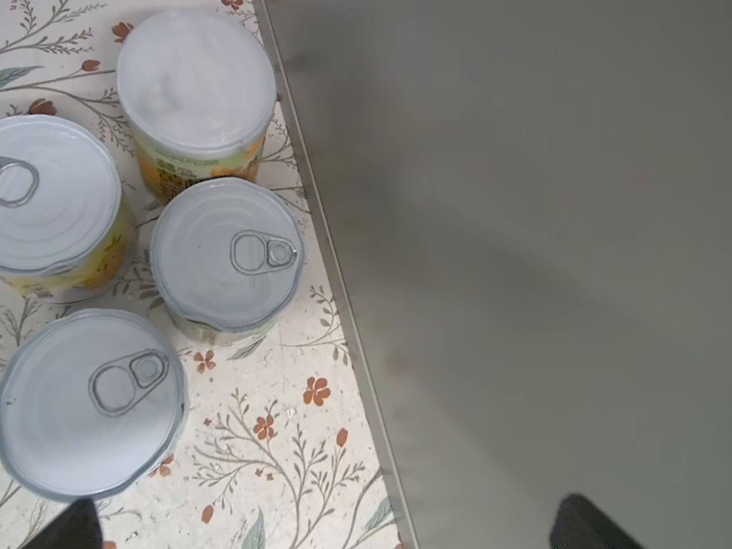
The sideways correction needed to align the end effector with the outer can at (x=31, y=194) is 5.3 inches to the left.
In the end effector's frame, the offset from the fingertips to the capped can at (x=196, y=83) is 2.3 inches to the left, 2.3 inches up and 6.8 inches forward.
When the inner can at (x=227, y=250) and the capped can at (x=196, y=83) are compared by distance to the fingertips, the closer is the inner can.
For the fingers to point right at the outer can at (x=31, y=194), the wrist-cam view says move up.
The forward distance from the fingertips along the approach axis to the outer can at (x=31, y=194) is 5.7 inches.
